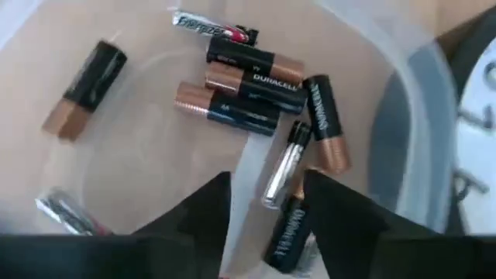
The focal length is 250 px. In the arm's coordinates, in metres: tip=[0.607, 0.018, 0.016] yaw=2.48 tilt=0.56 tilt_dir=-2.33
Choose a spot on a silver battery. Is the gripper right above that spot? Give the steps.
Silver battery: at (286, 164)
Going straight down, the gripper lands at: (266, 184)
Error right in the image ≈ 0.009 m
Error up in the image ≈ 0.010 m
Image right, in the arm's axes = (cos(yaw), sin(yaw)) = (cos(2.48), sin(2.48)) = (-0.789, 0.614)
Image up, in the arm's axes = (-sin(yaw), cos(yaw)) = (-0.614, -0.789)
Move = error right · image right + error up · image up = 0.009 · (-0.789, 0.614) + 0.010 · (-0.614, -0.789) = (-0.013, -0.002) m
New position = tip + move = (0.607, 0.018) + (-0.013, -0.002) = (0.594, 0.016) m
Distance to move = √((-0.013)² + (-0.002)²) = 0.013 m
Lined up (within 0.02 m)? 0.013 < 0.02, so yes
